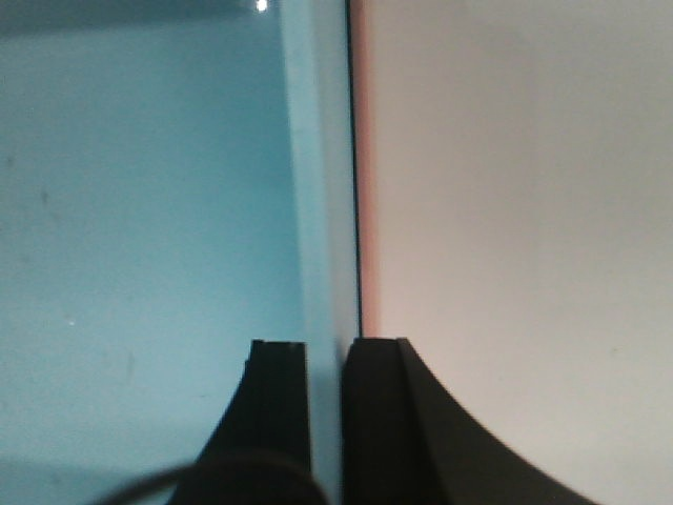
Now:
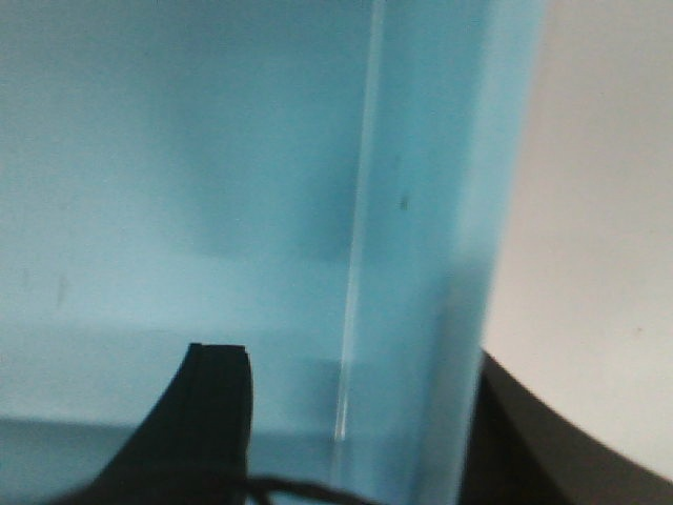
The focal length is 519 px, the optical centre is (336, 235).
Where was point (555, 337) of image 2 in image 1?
[546, 357]
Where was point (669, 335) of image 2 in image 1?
[638, 351]
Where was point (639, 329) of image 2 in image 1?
[613, 348]
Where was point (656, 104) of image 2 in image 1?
[590, 178]
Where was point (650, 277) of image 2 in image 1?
[613, 306]
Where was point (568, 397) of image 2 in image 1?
[565, 406]
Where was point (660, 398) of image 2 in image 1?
[642, 404]
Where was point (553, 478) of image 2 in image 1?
on the gripper
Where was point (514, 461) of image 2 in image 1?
on the gripper
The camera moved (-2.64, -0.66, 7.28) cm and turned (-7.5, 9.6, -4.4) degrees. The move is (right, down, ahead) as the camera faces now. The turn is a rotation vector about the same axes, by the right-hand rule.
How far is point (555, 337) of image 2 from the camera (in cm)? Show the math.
Match in image 1: (546, 357)
Lens distortion: small
Corrected for the turn = (546, 357) rotated by (7.5, -9.6, 4.4) degrees = (440, 294)
Parallax in x = 440 - 555 = -115 px
Pixels from centre = 440 - 336 = 104 px
Depth = (focal length × move right - pixels from centre × move ahead) / parallax = (519 × (-2.64) - 104 × 7.28) / (-115) = (-1370.16 - 757.12) / (-115) = -2127.28 / (-115) = 18.5 cm
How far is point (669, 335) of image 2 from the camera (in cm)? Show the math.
Match in image 1: (638, 351)
Lens distortion: small
Corrected for the turn = (638, 351) rotated by (7.5, -9.6, 4.4) degrees = (520, 293)
Parallax in x = 520 - 669 = -149 px
Pixels from centre = 520 - 336 = 184 px
Depth = (focal length × move right - pixels from centre × move ahead) / parallax = (519 × (-2.64) - 184 × 7.28) / (-149) = (-1370.16 - 1339.52) / (-149) = -2709.68 / (-149) = 18.2 cm
